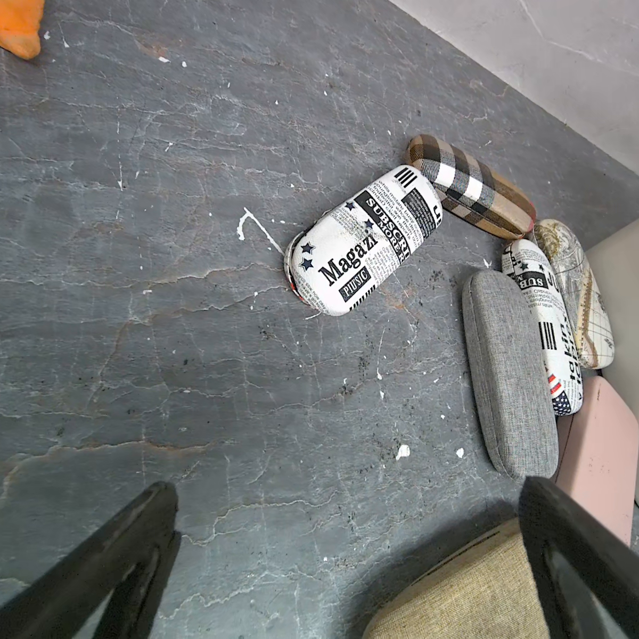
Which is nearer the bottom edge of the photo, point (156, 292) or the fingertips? the fingertips
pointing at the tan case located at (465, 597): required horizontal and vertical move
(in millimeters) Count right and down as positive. (64, 139)
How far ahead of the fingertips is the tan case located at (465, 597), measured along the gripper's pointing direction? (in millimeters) 47
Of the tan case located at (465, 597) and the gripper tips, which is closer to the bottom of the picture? the tan case located at (465, 597)
